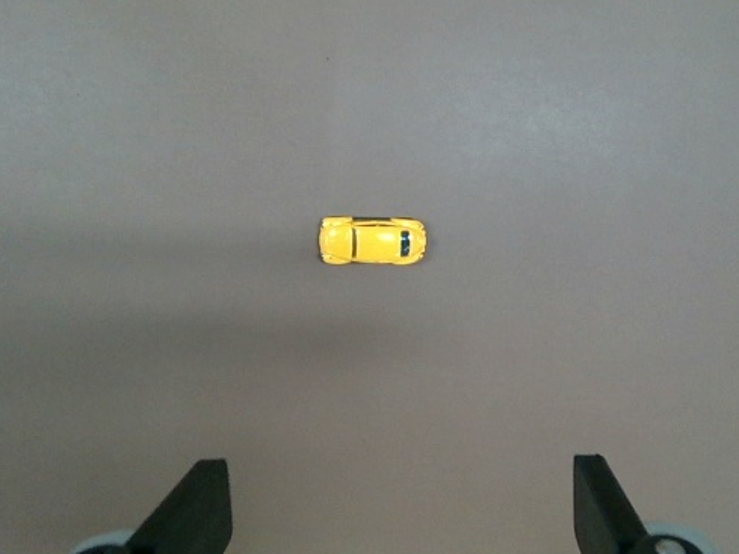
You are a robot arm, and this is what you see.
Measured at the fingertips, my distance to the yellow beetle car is 41.0 centimetres.
